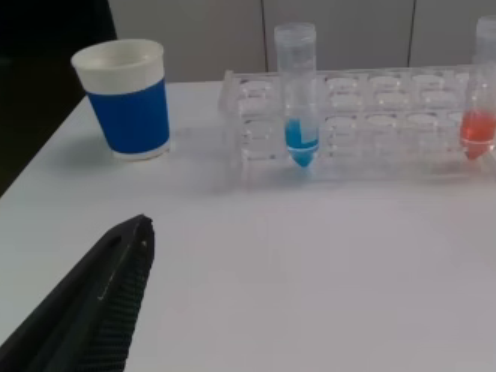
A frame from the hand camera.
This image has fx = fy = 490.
1. If you measured the cup @ x=129, y=83 with a tape, what would you get along its longest side, in centimetres? Digits only.
10.8
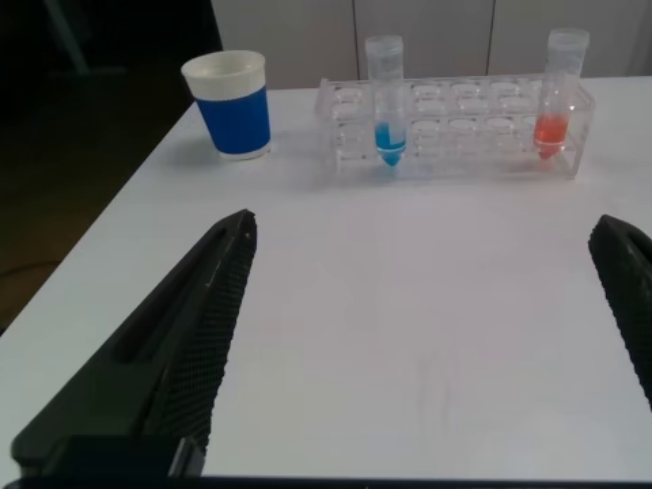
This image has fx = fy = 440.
2. If you measured the blue paper cup @ x=234, y=80 with a tape, what would you get along its longest side, in centimetres? Digits only.
10.8
